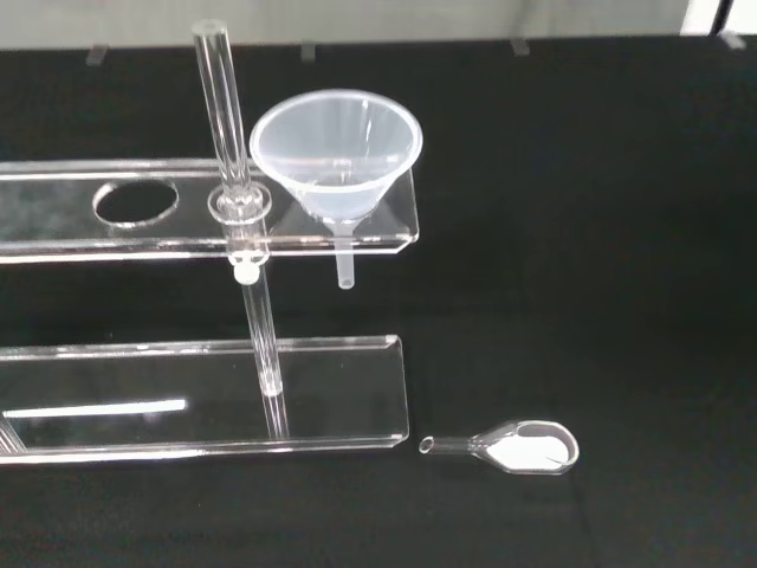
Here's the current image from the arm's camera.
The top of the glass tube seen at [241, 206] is 0.278 m above the work surface.
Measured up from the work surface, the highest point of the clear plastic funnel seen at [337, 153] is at 0.224 m.
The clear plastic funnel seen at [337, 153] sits 0.421 m from the camera.
